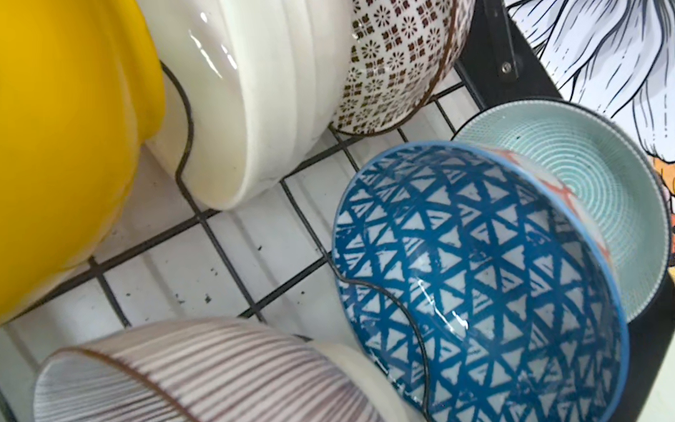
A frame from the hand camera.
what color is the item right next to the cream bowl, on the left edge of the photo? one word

Yellow

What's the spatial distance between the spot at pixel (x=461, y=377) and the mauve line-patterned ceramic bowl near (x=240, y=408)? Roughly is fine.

5 in

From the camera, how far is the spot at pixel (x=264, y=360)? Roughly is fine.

4 in

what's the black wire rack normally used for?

It holds washed dishes while they drain and dry.

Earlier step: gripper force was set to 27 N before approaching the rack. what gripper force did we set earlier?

The gripper force was set to 27 N.

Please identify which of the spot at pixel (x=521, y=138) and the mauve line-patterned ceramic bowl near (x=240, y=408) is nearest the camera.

the mauve line-patterned ceramic bowl near (x=240, y=408)

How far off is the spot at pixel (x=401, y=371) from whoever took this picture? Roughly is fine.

8 in

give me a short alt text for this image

Colorful bowls in a dish rack

